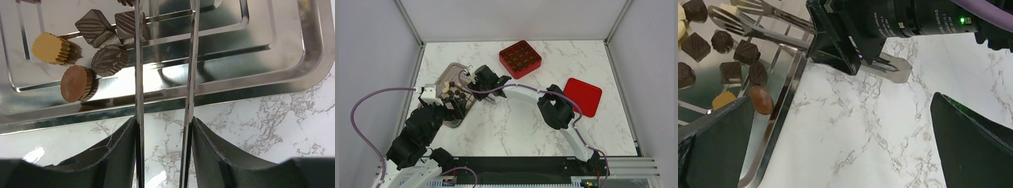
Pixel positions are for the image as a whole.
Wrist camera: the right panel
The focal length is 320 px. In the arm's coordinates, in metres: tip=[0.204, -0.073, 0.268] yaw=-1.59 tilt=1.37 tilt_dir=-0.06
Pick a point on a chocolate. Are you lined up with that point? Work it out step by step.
Chocolate: pixel (695, 47)
Going straight down, the gripper lands at: (796, 180)
Gap right in the picture ≈ -0.141 m
Gap up in the picture ≈ 0.154 m
Picture right, in the arm's axes = (cos(yaw), sin(yaw)) = (cos(-1.59), sin(-1.59)) = (-0.019, -1.000)
Picture up, in the arm's axes = (-sin(yaw), cos(yaw)) = (1.000, -0.019)
Move = gap right × picture right + gap up × picture up = -0.141 × (-0.019, -1.000) + 0.154 × (1.000, -0.019) = (0.157, 0.138) m
Target = tip + move = (0.204, -0.073) + (0.157, 0.138) = (0.361, 0.065) m
Distance to move = √(0.157² + 0.138²) = 0.209 m
Lined up (within 0.02 m)? 0.209 ≥ 0.02, so no
